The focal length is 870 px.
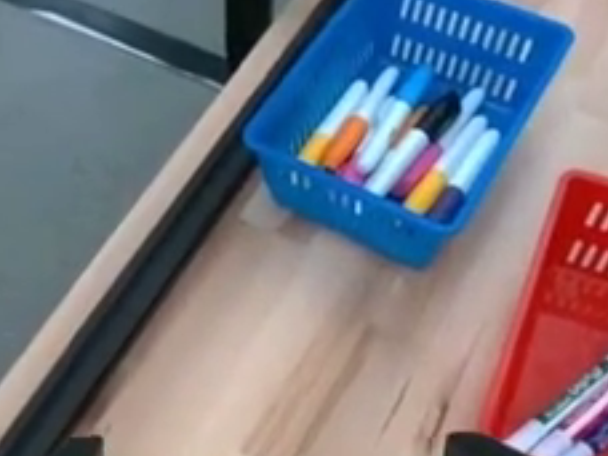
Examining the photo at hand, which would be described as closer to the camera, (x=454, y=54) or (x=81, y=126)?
(x=454, y=54)

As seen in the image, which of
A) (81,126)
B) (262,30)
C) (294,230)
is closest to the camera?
(294,230)

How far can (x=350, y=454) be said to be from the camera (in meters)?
0.395

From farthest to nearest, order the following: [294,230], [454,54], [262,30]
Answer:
[262,30]
[454,54]
[294,230]

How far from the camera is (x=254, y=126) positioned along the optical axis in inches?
17.24

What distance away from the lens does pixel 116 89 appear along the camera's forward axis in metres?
1.751

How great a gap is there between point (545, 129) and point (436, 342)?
0.157 m

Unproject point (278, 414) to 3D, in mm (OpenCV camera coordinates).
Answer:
(-13, 89, 405)

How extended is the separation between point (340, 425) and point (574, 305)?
135 mm

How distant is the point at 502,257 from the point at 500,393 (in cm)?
11.9

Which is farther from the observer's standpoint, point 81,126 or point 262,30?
point 81,126

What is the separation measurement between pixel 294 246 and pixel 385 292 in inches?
2.11

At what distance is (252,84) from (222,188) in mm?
84

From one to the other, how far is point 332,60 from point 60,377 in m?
0.229

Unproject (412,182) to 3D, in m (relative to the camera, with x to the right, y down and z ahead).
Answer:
(0.055, -0.022, 0.469)

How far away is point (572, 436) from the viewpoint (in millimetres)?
392

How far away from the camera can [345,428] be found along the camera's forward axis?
0.403 metres

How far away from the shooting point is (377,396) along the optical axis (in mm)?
414

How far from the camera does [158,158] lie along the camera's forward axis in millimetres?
1647

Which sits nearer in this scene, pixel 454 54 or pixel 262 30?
pixel 454 54

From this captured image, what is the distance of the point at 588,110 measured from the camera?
527 mm

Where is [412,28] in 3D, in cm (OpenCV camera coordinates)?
(5.9, -11.2, 51.7)

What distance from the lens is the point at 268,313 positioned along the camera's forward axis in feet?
1.435
